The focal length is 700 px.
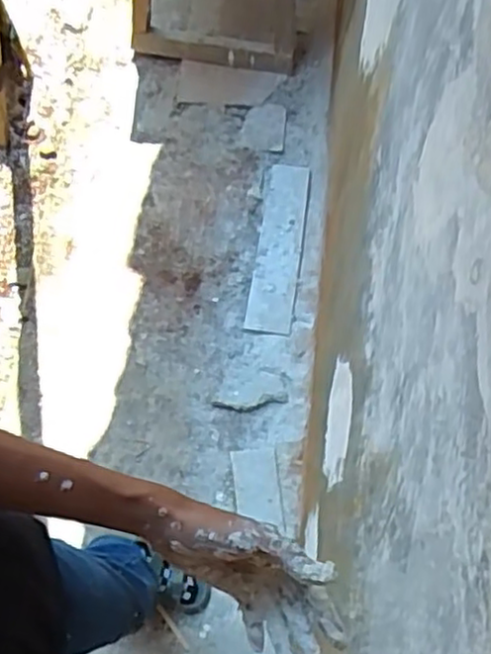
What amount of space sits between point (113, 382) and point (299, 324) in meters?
0.471

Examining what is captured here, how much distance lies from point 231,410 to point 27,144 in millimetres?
1081

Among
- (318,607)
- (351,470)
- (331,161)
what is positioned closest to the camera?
(318,607)

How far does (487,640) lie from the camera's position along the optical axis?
553mm

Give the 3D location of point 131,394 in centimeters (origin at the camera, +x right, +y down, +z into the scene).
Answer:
(-27.6, 16.2, 165.0)

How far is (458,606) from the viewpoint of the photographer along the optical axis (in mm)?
609

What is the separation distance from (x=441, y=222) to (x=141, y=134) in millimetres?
1347

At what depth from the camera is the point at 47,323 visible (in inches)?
68.15

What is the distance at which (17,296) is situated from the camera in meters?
1.817

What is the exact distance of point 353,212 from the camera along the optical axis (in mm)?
1412

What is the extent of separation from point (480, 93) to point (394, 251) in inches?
12.47

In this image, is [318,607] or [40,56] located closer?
[318,607]

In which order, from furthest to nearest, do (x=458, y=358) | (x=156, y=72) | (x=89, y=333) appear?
(x=156, y=72), (x=89, y=333), (x=458, y=358)

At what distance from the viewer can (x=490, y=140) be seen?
73.2 centimetres

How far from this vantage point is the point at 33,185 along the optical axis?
202.3 centimetres

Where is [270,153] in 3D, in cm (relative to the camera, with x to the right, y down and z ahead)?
(6.0, -45.9, 195.1)

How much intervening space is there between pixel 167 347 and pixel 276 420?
12.63 inches

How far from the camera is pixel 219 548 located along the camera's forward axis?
0.473m

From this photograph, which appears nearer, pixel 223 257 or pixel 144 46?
pixel 223 257

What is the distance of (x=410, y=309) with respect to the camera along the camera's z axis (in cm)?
90.4

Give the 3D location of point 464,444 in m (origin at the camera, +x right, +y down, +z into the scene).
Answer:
(0.200, 0.110, 0.663)

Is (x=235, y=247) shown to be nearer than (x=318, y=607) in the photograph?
No

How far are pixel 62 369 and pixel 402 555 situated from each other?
1097 mm
